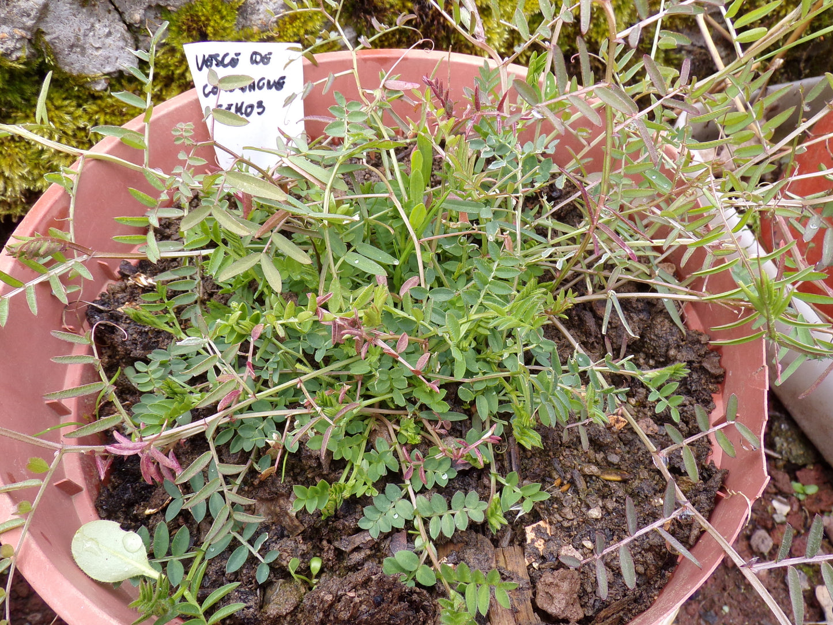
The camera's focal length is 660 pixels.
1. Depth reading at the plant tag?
approximately 28.5cm
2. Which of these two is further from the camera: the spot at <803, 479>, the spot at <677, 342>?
the spot at <803, 479>
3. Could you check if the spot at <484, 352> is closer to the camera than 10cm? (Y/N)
N
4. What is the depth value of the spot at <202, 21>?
approximately 31.0cm
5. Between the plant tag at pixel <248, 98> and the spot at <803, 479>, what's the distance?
approximately 33.6cm
